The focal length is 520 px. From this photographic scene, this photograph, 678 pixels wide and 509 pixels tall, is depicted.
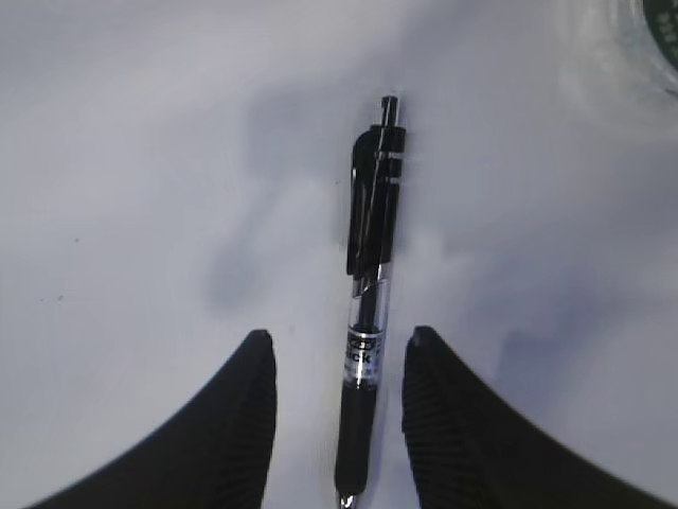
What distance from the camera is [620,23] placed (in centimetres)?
15.5

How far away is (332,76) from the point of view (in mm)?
167

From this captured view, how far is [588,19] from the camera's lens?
6.19 inches

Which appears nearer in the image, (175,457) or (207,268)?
(175,457)

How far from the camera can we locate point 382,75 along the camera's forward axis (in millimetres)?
166

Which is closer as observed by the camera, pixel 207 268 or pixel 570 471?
pixel 570 471

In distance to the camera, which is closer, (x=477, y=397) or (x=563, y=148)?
(x=477, y=397)

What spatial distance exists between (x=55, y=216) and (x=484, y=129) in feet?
0.492

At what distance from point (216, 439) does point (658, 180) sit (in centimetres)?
15.2

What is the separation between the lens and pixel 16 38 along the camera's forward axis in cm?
17.8

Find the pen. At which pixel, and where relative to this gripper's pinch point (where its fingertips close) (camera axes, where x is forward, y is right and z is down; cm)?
(371, 319), offset (4.7, 1.1, 0.2)

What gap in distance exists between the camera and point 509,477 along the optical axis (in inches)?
2.55

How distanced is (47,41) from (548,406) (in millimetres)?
209

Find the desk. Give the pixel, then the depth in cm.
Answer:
(128, 159), 17.9 cm

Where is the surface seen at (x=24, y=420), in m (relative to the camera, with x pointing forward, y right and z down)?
(0.199, -0.120, 0.070)

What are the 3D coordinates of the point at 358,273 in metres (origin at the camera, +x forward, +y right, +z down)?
(0.166, 0.005, 0.012)

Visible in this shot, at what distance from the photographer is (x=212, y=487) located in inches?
2.50

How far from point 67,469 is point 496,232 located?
0.597ft

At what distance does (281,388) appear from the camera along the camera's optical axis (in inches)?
7.28
